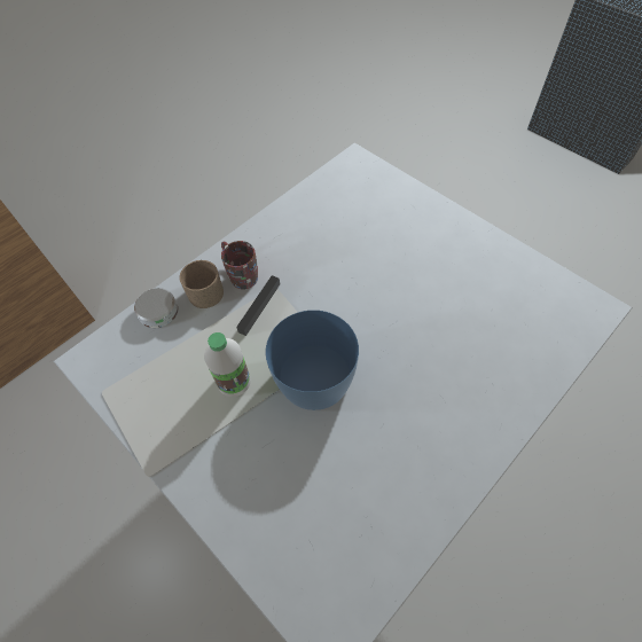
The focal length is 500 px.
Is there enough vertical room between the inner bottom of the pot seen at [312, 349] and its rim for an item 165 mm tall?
no

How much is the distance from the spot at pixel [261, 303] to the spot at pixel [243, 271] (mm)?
about 77 mm

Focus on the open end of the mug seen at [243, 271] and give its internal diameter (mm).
about 65 mm

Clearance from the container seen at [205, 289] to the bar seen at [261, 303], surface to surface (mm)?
about 79 mm

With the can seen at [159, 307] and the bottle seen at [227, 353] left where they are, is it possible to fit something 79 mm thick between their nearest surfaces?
yes

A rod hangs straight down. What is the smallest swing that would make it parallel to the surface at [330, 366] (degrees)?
about 90°

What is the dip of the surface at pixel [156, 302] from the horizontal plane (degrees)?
about 0°

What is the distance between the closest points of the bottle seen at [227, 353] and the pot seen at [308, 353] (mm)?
about 44 mm

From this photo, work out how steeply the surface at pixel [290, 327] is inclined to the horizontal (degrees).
about 86°

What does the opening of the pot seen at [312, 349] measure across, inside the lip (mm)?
about 163 mm

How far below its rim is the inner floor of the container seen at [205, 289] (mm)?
about 65 mm

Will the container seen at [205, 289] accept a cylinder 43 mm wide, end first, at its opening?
yes

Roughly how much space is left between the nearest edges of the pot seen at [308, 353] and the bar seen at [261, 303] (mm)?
about 98 mm

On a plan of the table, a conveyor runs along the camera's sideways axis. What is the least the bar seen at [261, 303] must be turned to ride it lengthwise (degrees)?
about 63°

